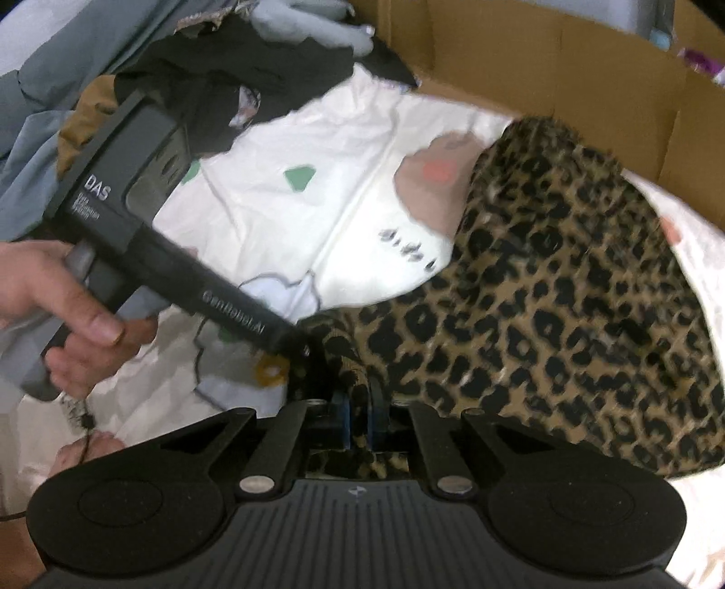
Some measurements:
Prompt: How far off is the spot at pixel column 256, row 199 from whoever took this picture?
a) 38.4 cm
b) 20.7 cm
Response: a)

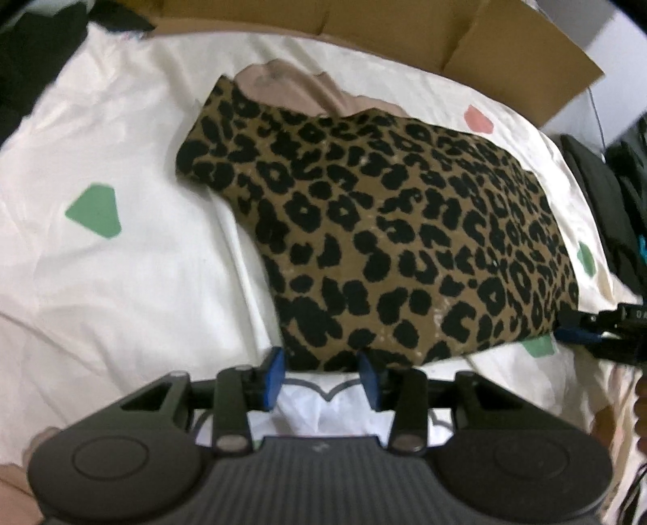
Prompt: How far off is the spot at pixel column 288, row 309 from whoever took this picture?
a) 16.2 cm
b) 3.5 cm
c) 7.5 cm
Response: a)

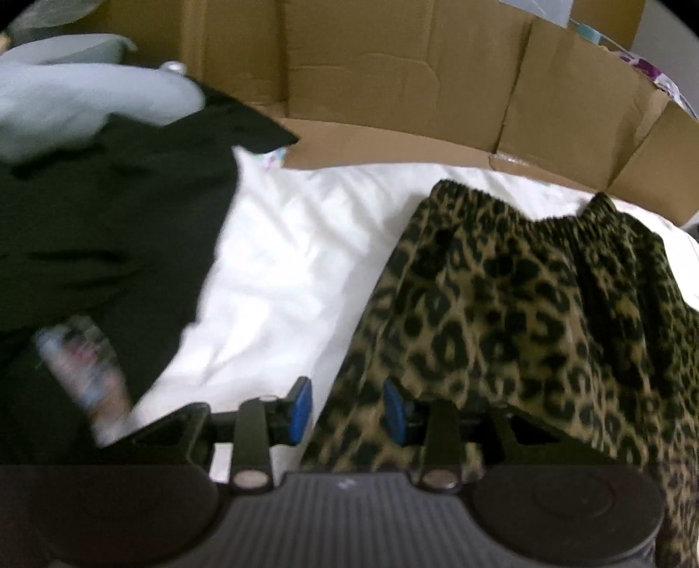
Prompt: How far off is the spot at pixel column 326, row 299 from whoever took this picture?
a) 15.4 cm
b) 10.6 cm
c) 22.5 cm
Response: c)

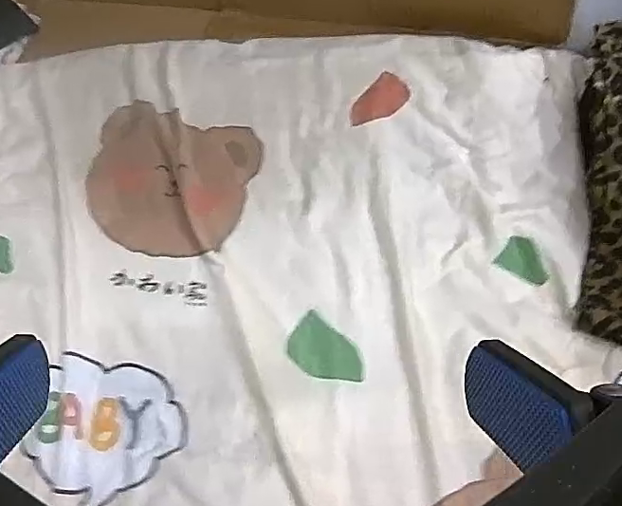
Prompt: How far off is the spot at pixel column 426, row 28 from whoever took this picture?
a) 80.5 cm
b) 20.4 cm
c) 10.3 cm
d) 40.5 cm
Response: a)

